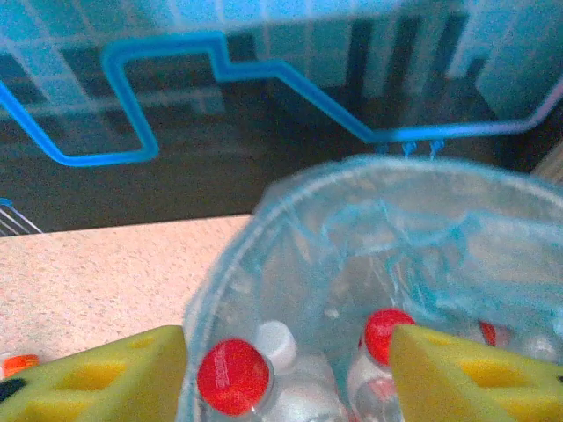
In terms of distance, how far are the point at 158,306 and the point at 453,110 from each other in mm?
453

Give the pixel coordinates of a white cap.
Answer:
(274, 338)

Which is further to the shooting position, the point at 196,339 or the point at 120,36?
the point at 120,36

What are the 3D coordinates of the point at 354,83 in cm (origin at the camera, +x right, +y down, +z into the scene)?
(7.5, -13.6, 35.8)

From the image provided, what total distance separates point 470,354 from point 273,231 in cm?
14.4

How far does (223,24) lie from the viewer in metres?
0.296

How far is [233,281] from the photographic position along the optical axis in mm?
190

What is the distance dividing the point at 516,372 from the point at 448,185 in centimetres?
17.4

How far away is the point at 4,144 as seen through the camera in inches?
15.30

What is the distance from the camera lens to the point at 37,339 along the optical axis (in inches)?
17.96

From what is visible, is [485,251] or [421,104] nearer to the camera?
[485,251]

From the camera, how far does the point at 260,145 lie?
424 millimetres

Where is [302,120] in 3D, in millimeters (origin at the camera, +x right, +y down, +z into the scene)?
(22, -108, 396)

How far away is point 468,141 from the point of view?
44.4 centimetres

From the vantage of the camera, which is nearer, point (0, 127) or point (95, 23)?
point (95, 23)

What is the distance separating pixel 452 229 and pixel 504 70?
23.8 centimetres

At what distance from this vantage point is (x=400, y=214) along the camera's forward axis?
0.754ft

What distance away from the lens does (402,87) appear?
0.366 meters
